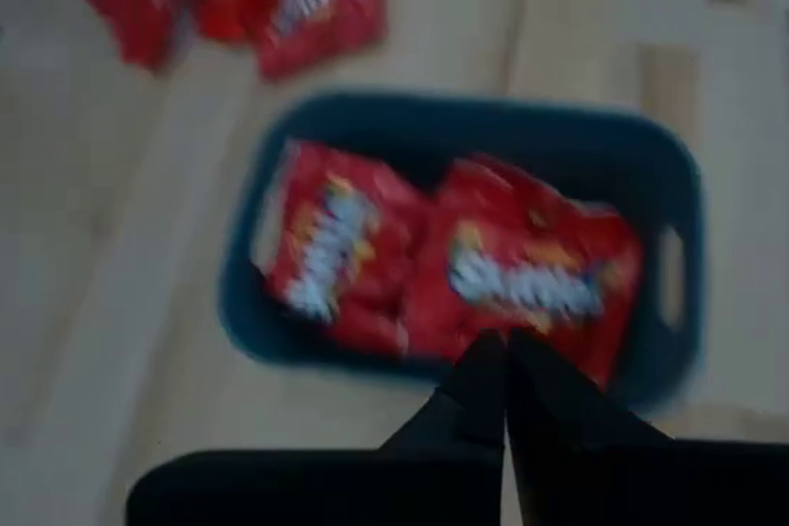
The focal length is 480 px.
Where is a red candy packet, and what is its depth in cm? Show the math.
Position in the image: (355, 209)
Edges: (333, 335), (360, 157)
Apparent size = √((360 − 333)² + (335 − 157)²) = 180 px
True size ≈ 6.7 cm
Depth = focal length × true size / apparent size = 480 × 6.7 / 180 = 17.9 cm
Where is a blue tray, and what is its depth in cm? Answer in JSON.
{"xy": [608, 158], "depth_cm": 17.5}
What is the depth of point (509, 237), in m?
0.162
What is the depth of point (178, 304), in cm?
21.9
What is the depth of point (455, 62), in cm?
24.5
